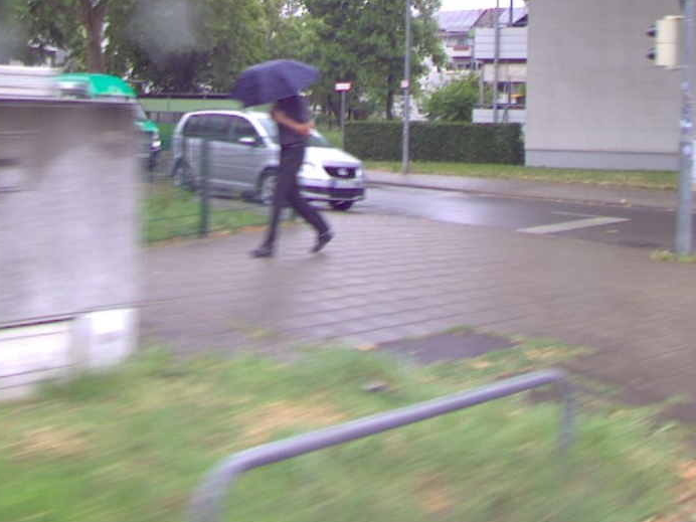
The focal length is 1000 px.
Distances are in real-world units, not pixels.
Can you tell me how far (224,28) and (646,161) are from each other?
78.3 ft

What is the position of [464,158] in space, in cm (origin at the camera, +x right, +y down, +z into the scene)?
(358, -312, 3141)

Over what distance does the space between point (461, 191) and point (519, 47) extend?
1228 centimetres

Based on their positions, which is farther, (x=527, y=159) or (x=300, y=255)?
(x=527, y=159)

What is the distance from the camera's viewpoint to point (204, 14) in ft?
123

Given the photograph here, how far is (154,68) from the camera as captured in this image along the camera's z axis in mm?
54696

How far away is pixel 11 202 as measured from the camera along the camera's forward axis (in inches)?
189

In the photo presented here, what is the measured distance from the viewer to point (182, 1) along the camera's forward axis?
35.5m

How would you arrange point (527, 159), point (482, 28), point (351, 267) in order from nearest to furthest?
point (351, 267) < point (527, 159) < point (482, 28)

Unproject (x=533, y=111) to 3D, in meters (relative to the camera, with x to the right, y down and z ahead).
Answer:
(5.58, -4.39, 30.46)

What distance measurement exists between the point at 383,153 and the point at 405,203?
13.2 m

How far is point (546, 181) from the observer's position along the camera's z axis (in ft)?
77.6

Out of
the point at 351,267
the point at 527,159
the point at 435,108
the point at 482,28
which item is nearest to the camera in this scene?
the point at 351,267

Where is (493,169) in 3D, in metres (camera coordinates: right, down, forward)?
(3.78, -2.35, 26.62)

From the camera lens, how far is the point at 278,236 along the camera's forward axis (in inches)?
434

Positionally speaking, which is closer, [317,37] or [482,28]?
[482,28]

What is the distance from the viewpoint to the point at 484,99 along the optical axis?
38707mm

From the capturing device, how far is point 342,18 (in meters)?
62.0

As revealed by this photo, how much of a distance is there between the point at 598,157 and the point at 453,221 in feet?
53.0

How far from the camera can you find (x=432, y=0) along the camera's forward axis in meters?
67.6

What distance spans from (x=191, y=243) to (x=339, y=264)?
170 cm

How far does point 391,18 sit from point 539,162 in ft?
103
